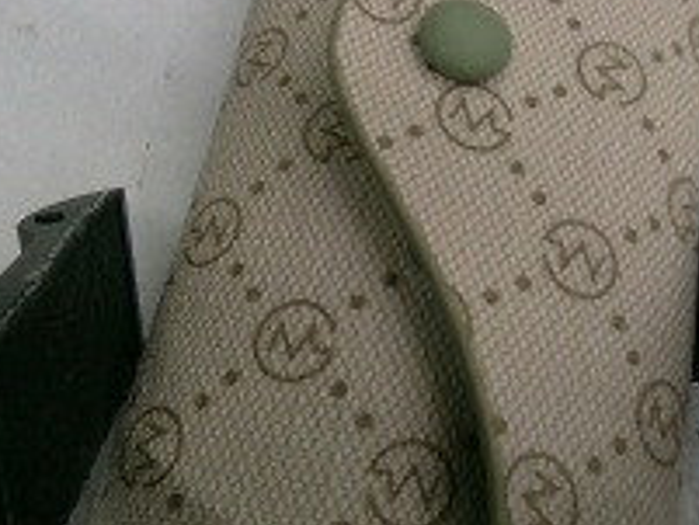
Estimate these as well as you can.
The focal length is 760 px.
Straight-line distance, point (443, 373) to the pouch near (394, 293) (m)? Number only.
0.009
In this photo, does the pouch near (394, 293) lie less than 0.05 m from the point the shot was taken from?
no
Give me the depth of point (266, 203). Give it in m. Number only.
0.083
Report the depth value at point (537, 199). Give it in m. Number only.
0.078
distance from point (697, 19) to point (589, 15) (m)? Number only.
0.017
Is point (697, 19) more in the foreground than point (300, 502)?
no
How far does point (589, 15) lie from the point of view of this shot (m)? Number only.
0.089
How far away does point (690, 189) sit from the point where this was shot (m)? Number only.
0.086
